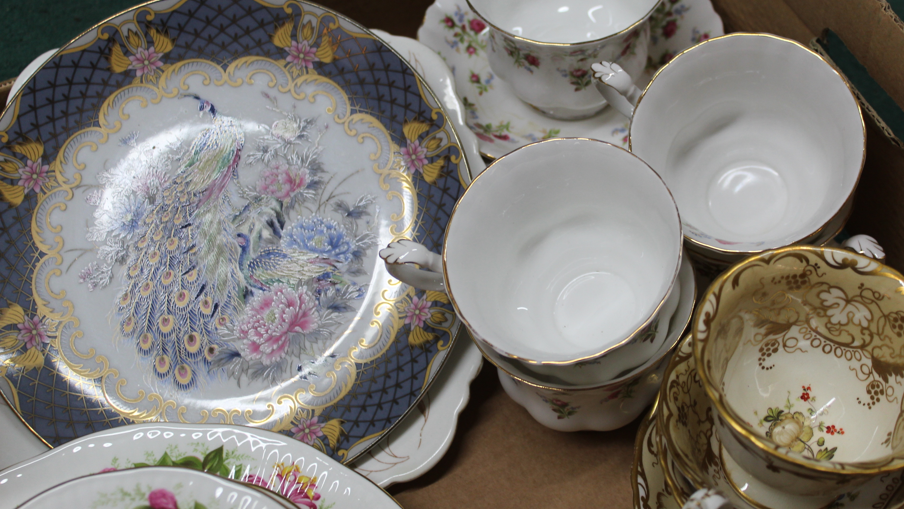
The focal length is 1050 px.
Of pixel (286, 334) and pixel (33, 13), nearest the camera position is pixel (286, 334).
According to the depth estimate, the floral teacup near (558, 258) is 401 mm from the camera.
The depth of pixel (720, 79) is 410 mm.
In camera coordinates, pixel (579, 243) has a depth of 402 mm.
